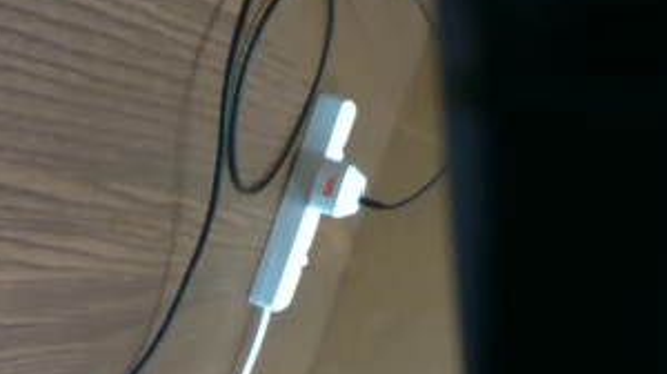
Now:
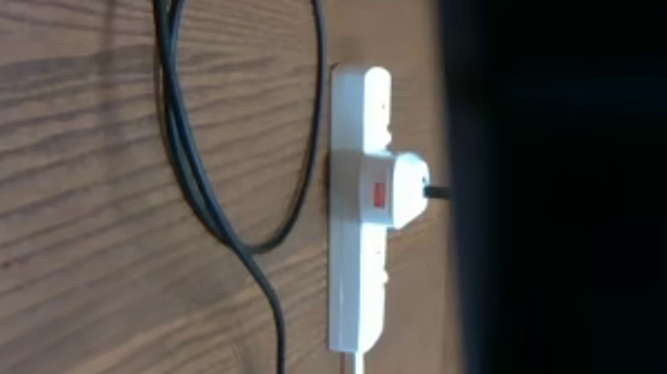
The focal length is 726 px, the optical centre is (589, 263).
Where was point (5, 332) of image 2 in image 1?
[137, 143]
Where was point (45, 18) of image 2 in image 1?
out of view
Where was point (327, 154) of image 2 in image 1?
[298, 150]
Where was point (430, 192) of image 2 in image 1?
[363, 201]
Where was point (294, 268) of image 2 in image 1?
[253, 218]
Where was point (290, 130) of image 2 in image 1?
[286, 118]
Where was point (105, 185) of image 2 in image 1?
[203, 90]
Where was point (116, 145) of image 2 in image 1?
[215, 70]
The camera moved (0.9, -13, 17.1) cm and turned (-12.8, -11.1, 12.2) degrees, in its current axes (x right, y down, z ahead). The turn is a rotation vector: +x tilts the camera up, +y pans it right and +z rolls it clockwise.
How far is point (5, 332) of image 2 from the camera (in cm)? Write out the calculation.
In image 1: (137, 143)
Lens distortion: too large to triangulate
Depth by eye ≈ 23.4 cm
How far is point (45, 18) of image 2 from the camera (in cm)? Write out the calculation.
In image 1: out of view, so can't triangulate
Depth by eye ≈ 23.6 cm
